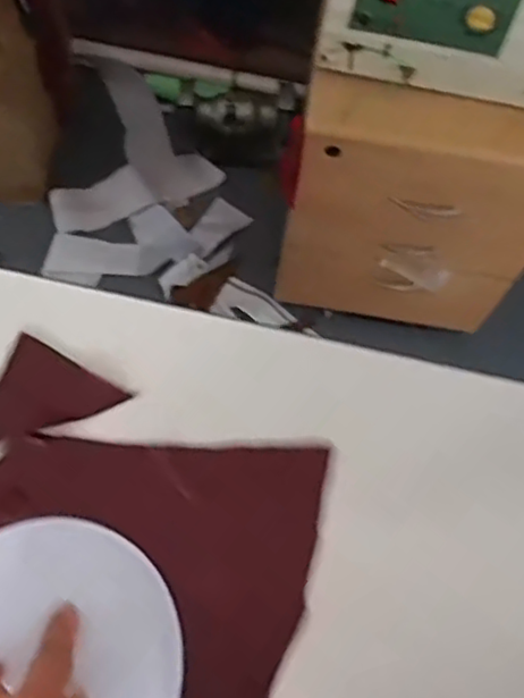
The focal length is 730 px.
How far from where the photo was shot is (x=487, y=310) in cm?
139.7

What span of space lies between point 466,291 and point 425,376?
2.878 ft

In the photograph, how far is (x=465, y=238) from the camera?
1.209m

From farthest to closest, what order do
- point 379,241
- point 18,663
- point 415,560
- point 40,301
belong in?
point 379,241, point 40,301, point 415,560, point 18,663

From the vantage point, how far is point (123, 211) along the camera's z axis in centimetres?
157.8

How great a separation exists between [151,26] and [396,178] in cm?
94.7

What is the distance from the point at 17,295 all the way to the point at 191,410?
0.495 ft

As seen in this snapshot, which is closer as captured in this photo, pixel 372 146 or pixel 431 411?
pixel 431 411

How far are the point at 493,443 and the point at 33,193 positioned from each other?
128.3cm

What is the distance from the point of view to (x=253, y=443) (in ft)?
1.576

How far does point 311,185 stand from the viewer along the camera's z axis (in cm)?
114.1

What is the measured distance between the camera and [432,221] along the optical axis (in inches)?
46.66

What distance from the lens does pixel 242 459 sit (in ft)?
1.567

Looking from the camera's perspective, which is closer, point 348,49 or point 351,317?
point 348,49

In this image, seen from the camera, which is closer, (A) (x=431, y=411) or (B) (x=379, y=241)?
(A) (x=431, y=411)

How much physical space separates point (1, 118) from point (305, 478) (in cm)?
114.6

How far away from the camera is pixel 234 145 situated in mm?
1622

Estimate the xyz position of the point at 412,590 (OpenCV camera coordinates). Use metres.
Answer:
(0.089, 0.143, 0.454)

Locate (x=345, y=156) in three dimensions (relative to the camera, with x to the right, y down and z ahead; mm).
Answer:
(121, -280, 1052)

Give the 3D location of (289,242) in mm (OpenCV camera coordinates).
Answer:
(51, -198, 1347)

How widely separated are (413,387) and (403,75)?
65.7 centimetres

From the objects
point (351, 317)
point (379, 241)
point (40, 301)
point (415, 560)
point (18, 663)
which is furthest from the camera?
point (351, 317)

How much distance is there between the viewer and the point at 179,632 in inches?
17.25
